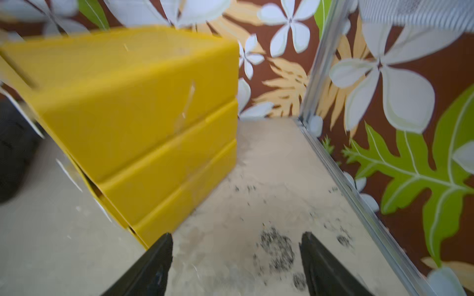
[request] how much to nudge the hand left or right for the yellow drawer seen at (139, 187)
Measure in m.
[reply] 0.098 m to the left
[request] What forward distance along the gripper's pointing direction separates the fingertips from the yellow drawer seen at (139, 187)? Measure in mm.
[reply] approx. 68 mm
